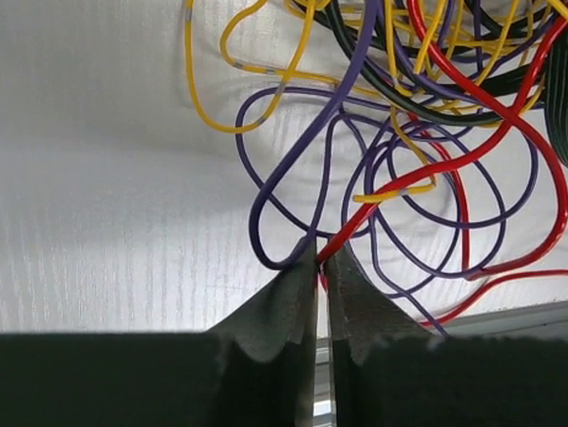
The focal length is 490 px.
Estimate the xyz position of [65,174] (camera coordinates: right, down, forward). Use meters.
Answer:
(-0.061, -0.011, 0.141)

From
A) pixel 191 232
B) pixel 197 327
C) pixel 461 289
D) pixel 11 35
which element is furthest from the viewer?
pixel 461 289

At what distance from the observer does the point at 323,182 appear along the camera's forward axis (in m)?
0.167

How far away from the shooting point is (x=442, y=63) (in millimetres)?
118

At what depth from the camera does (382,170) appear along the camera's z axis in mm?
172

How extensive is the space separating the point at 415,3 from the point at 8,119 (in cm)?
10.9

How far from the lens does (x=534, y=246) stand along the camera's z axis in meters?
0.227

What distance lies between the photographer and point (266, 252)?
0.177m

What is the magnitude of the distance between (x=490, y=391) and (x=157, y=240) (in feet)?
0.461

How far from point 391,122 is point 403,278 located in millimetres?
80

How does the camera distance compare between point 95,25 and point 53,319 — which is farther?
point 53,319

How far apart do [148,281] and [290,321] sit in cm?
9.6

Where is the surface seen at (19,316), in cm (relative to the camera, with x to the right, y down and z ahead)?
(-8.2, 3.2, 15.9)

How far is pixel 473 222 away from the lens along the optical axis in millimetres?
192

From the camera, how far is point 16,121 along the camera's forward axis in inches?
5.13

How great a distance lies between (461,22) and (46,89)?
12.5 cm

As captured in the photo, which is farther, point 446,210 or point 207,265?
point 446,210

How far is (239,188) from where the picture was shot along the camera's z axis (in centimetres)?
16.0

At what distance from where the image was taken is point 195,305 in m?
0.178

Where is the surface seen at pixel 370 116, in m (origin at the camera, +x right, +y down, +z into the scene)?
(0.029, -0.033, 0.160)

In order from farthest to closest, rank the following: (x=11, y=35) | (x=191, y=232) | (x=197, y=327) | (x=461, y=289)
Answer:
(x=461, y=289), (x=197, y=327), (x=191, y=232), (x=11, y=35)

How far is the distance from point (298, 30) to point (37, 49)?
0.069 meters

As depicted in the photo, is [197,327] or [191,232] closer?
[191,232]
